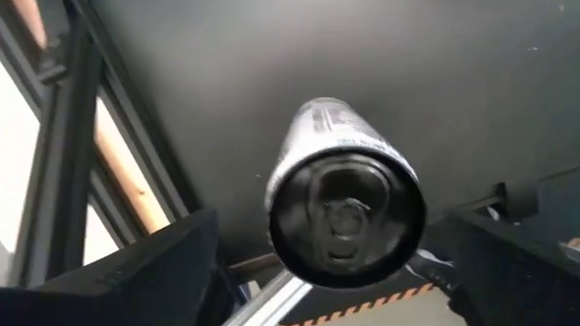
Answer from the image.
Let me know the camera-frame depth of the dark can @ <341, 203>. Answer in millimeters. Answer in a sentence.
The depth of the dark can @ <341, 203> is 111 millimeters.

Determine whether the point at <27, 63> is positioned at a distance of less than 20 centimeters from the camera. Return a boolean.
False

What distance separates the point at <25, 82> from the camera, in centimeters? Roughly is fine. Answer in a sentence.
Measured from the camera, the point at <25, 82> is 25 centimeters away.

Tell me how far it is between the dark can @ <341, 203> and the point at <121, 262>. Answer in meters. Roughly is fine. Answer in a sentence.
The Euclidean distance from the dark can @ <341, 203> to the point at <121, 262> measures 0.07 meters.

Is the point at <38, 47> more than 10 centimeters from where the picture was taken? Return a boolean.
True

